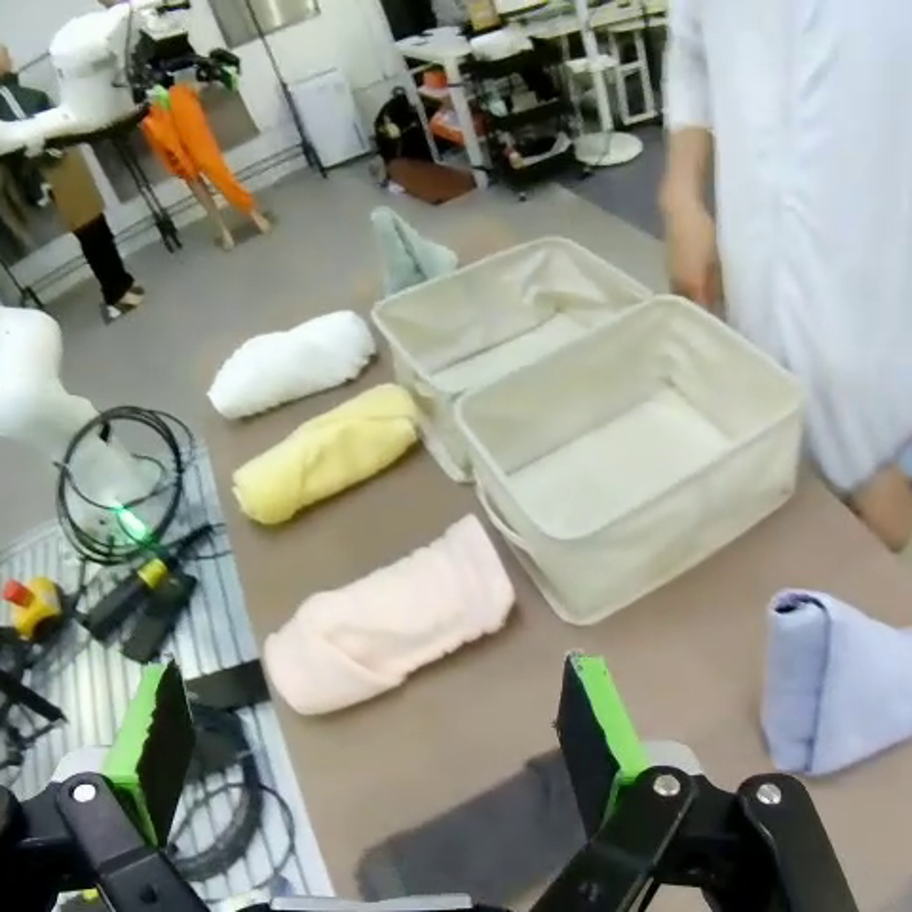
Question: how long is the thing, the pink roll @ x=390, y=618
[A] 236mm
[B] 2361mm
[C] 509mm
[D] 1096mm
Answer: [A]

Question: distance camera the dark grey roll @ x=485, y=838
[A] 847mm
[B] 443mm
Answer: [B]

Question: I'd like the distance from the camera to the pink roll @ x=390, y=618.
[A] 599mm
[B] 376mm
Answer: [A]

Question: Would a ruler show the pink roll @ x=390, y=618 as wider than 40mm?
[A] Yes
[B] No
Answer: [A]

